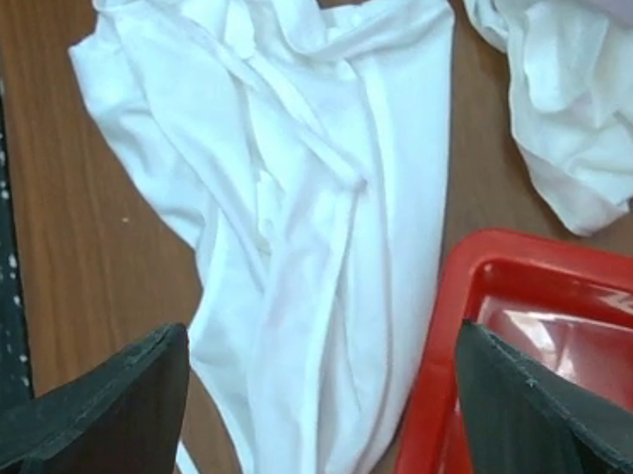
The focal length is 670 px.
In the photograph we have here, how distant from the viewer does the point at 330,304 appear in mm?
334

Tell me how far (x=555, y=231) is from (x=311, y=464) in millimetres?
168

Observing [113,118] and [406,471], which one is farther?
[113,118]

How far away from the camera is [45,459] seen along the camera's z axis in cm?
7.5

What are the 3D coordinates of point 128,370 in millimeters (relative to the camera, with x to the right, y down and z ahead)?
(-31, 22, 111)

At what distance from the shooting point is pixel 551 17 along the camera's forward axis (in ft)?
1.068

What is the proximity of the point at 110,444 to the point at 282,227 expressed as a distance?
247 millimetres

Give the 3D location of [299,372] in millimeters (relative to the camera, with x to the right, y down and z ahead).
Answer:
(-8, 66, 327)

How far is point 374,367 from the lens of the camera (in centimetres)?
33.2

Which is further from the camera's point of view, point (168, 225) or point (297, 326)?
point (168, 225)

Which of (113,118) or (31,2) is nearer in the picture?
(113,118)

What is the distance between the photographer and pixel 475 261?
26.8 centimetres

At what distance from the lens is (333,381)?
0.331 metres

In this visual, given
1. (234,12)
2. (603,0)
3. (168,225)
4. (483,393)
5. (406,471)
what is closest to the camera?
(483,393)

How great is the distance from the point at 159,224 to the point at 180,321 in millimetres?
57

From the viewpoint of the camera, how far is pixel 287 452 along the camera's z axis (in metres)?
0.316

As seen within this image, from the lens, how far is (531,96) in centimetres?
33.3

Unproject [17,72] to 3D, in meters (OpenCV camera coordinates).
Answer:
(-0.185, -0.102, 0.420)

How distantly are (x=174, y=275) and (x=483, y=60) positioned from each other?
0.206 m

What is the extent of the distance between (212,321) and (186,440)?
66mm

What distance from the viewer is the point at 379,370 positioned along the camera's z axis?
331 mm

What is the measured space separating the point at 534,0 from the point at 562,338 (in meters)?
0.166

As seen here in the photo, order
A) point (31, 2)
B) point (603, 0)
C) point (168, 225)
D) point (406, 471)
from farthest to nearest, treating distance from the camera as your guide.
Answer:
point (31, 2)
point (168, 225)
point (603, 0)
point (406, 471)
